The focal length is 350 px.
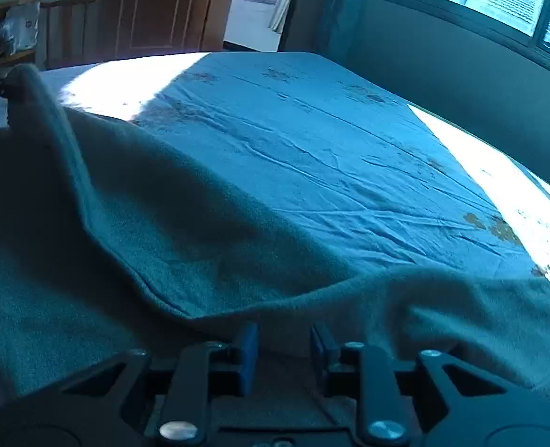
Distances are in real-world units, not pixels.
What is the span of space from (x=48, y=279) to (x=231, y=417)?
169 mm

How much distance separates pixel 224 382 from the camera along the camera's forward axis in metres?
0.086

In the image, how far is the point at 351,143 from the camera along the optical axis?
0.586 meters

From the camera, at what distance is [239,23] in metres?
3.600

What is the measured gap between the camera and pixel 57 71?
64.1 cm

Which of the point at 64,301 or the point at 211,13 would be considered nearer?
the point at 64,301

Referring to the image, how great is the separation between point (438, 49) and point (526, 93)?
1.435 ft

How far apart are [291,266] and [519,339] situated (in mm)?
253

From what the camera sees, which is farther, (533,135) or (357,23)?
(357,23)

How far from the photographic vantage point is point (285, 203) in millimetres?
389

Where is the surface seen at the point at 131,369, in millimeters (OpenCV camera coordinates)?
(-36, 36, 77)

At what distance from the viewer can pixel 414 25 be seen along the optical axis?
1355 mm

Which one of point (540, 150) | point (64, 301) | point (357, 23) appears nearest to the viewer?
point (64, 301)

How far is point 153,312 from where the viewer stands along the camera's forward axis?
0.208 m

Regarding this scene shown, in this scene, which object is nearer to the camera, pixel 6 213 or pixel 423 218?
pixel 6 213

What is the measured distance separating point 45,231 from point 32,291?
0.203ft

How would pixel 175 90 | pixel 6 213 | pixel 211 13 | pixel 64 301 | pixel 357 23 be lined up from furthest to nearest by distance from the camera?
pixel 211 13
pixel 357 23
pixel 175 90
pixel 6 213
pixel 64 301

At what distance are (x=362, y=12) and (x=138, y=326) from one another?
1.759 meters

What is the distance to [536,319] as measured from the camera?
0.307 meters

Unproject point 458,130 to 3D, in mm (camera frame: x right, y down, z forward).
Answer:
(564, -296, 961)

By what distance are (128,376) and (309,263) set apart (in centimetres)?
17.8

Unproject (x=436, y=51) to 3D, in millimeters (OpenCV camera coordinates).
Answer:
(714, -787, 1331)

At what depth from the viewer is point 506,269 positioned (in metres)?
0.382
